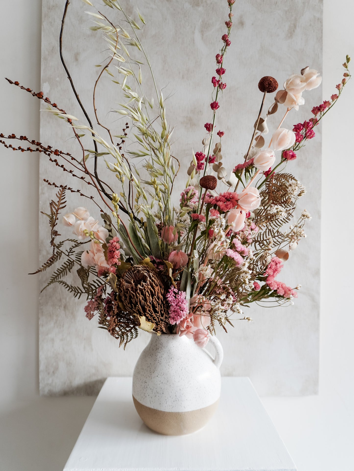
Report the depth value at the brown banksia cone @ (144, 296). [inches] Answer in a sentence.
Measured from the camera, the brown banksia cone @ (144, 296) is 29.6 inches away.
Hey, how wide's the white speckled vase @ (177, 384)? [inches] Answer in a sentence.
In reality, the white speckled vase @ (177, 384) is 6.2 inches wide.
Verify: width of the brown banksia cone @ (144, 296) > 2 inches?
Yes.
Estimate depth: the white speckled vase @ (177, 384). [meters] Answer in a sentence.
From where the picture was taken, the white speckled vase @ (177, 384) is about 0.802 meters away.
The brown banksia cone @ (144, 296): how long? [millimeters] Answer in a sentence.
Along its longest axis, the brown banksia cone @ (144, 296) measures 123 millimeters.
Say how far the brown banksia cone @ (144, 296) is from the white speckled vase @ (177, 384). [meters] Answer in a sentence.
The brown banksia cone @ (144, 296) and the white speckled vase @ (177, 384) are 0.178 meters apart.
